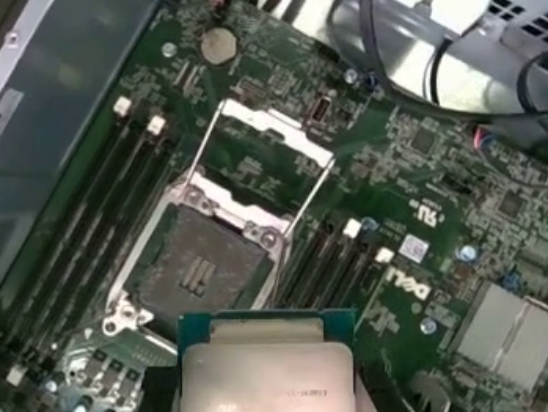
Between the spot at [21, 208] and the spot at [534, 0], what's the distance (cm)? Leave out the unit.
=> 27.8
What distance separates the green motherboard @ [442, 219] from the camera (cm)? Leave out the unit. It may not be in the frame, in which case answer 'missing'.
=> 34.5
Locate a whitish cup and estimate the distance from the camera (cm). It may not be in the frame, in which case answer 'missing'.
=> missing
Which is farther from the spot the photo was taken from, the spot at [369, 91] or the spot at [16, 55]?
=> spot at [369, 91]
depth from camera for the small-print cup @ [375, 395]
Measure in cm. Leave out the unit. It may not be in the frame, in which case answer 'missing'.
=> missing
